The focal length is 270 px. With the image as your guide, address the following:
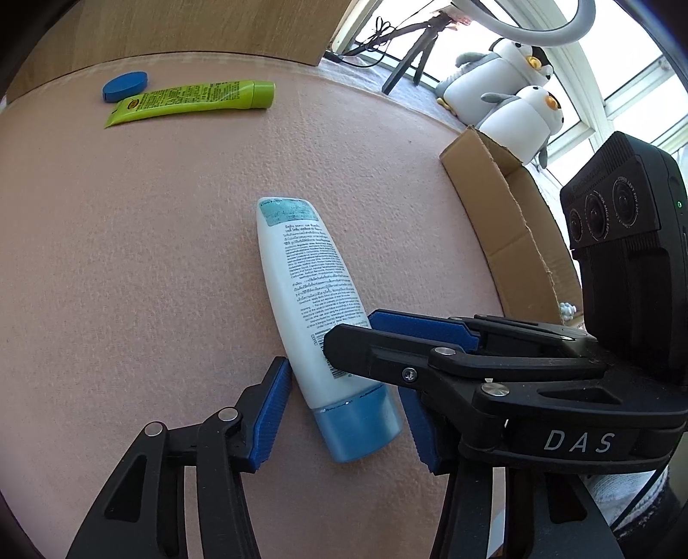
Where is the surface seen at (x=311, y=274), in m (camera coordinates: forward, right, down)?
(0.125, -0.016, -0.009)

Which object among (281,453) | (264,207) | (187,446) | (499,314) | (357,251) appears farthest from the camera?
(499,314)

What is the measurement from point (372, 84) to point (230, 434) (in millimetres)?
461

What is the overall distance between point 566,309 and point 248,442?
0.338 m

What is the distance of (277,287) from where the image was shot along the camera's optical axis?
122 mm

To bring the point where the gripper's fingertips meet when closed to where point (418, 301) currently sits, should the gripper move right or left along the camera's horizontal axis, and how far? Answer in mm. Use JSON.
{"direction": "right", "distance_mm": 55}

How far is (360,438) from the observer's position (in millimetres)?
107

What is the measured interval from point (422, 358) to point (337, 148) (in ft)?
0.669

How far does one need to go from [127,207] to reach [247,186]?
0.085 m

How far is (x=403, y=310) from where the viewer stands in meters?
0.183

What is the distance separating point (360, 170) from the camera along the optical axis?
217 mm

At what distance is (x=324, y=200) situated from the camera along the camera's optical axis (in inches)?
7.30

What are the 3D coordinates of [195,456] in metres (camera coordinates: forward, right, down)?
(0.061, -0.047, 0.051)

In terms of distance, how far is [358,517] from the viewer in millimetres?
115

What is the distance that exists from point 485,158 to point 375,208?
15.6 cm

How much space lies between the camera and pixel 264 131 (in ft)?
0.607

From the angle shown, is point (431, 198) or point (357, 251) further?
point (431, 198)

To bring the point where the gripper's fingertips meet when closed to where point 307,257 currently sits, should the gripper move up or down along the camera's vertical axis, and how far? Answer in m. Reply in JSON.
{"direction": "up", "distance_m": 0.052}

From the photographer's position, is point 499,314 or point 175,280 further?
point 499,314

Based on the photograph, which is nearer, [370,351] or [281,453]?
[370,351]

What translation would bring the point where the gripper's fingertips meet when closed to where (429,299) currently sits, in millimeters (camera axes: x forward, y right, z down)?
(68, 65, -29)

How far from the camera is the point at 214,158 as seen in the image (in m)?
0.156

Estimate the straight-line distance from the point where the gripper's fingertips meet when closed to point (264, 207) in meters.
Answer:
0.093

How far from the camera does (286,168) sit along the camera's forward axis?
181 mm

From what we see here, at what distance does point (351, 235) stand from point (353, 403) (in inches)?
4.59

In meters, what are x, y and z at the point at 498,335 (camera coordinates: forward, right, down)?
(0.109, 0.072, 0.020)

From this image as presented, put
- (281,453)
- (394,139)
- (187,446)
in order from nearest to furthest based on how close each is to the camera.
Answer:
(187,446)
(281,453)
(394,139)
